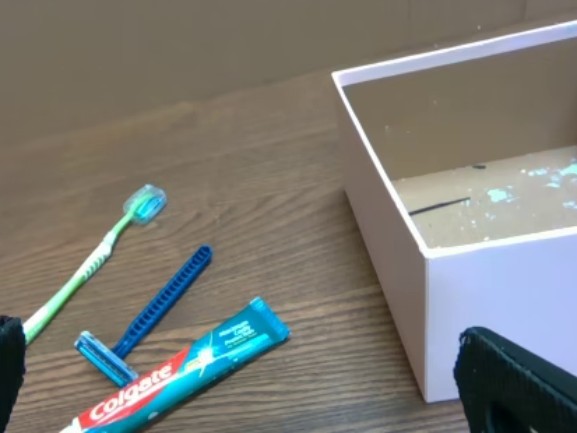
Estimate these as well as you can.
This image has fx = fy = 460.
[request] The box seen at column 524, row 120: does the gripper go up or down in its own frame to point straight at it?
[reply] down
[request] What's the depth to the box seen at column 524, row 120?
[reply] ~34 centimetres
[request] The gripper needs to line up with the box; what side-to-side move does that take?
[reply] right 22 centimetres
